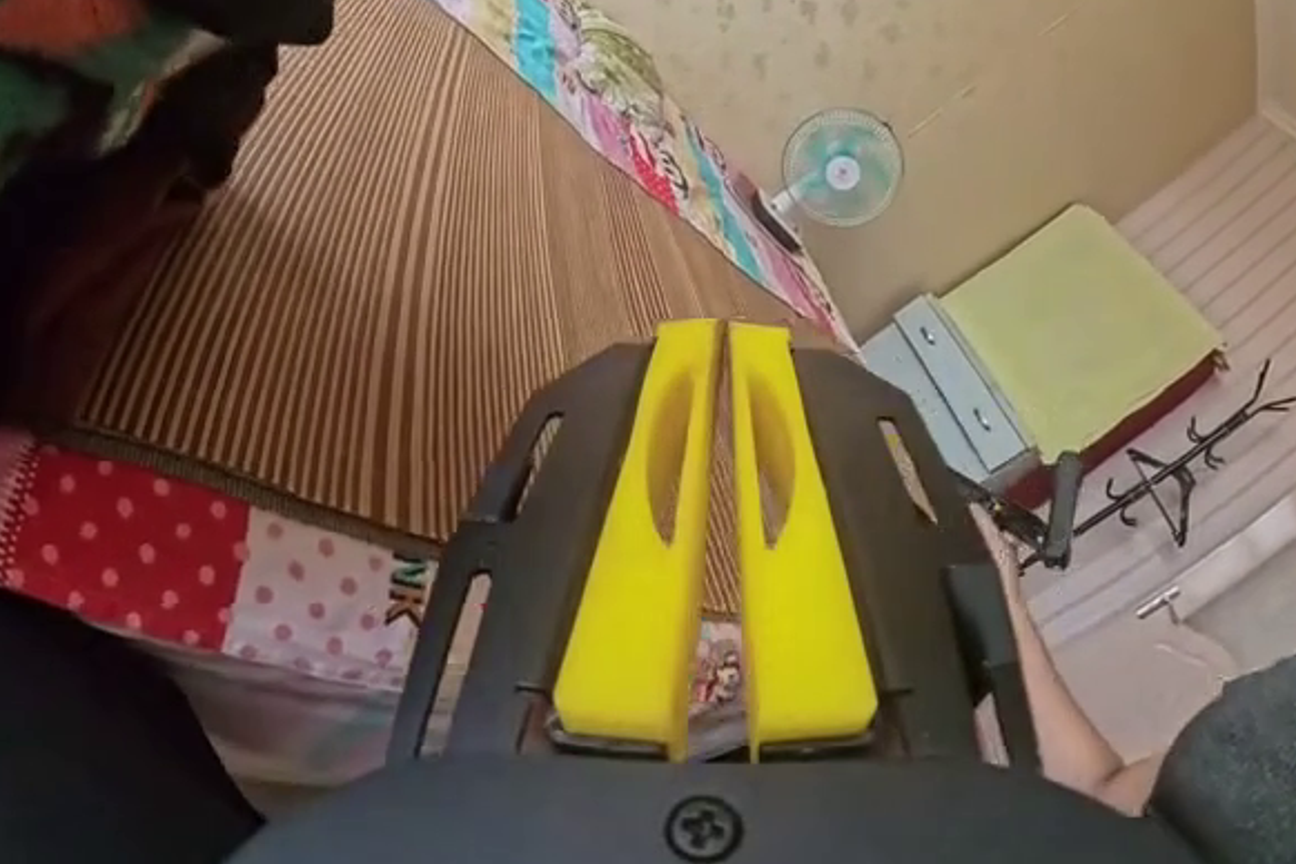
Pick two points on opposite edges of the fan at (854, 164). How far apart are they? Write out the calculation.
True size ≈ 48.2 cm
Edge pixels: (783, 185), (901, 151)
Size in pixels = √((901 - 783)² + (185 - 151)²) = 123 px
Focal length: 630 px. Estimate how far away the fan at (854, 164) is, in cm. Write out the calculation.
Depth = focal length · true size / size in pixels = 630 · 48.2 / 123 = 246.9 cm
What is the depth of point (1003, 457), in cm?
292.5
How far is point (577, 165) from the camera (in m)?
1.172
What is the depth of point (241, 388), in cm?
34.2
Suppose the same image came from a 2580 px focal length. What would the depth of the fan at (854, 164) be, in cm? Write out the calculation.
Depth = focal length · true size / size in pixels = 2580 · 48.2 / 123 = 1011.0 cm
